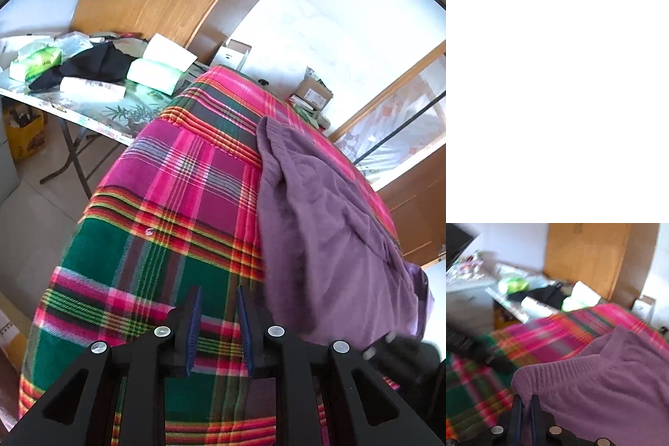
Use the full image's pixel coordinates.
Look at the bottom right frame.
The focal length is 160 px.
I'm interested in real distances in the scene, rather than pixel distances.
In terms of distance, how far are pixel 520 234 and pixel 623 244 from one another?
35.05 inches

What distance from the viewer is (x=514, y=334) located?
25.8cm

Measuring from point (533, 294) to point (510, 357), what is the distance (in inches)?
21.00

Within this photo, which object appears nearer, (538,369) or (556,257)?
(538,369)

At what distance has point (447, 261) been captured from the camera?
0.265 ft

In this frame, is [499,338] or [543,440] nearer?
[543,440]

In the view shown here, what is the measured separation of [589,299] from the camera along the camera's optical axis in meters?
0.614

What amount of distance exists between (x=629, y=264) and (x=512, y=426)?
46.07 inches

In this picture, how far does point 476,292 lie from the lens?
2.673 feet

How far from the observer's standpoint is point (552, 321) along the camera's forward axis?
0.319 metres

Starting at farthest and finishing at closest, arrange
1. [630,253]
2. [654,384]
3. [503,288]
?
[630,253] > [503,288] > [654,384]

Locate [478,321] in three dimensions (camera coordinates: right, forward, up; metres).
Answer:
(-0.513, 0.940, 0.103)

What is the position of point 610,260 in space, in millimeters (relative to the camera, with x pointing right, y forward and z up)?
(371, 917, 498)

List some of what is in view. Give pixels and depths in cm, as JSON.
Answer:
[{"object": "wooden wardrobe", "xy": [599, 238], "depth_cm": 92.4}, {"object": "purple garment", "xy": [629, 396], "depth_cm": 18.0}]

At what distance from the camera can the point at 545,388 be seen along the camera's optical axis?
0.467ft

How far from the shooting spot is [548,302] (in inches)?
27.11

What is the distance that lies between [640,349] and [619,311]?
240 millimetres

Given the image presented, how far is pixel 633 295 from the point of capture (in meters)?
1.227
